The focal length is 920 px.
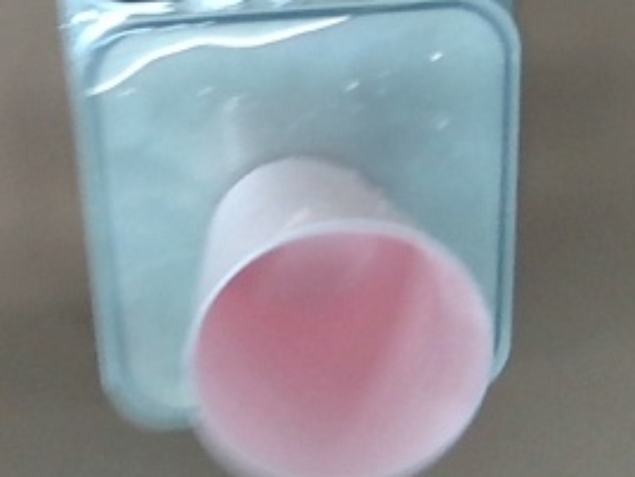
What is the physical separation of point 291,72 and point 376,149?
0.038 metres

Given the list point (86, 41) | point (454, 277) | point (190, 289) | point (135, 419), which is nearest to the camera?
point (454, 277)

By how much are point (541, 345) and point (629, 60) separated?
11.7 centimetres

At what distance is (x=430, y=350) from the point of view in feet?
0.858

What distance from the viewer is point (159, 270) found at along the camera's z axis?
12.19 inches

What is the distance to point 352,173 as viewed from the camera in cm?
29.4

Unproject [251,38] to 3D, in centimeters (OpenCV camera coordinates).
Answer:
(-2.1, -6.3, 28.4)

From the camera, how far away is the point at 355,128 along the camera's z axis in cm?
29.9

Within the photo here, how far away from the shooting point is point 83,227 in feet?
1.082

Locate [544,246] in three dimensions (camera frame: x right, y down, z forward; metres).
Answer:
(0.086, 0.002, 0.367)

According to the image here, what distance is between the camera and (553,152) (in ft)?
1.159

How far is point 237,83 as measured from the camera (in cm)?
28.8

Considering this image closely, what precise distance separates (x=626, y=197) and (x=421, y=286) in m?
0.135

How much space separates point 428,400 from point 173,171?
108mm

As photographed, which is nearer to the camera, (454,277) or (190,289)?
(454,277)

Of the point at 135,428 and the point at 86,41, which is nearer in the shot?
the point at 86,41

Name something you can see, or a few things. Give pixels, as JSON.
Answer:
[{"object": "cup", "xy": [343, 353]}]

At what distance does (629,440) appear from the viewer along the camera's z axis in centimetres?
40.9
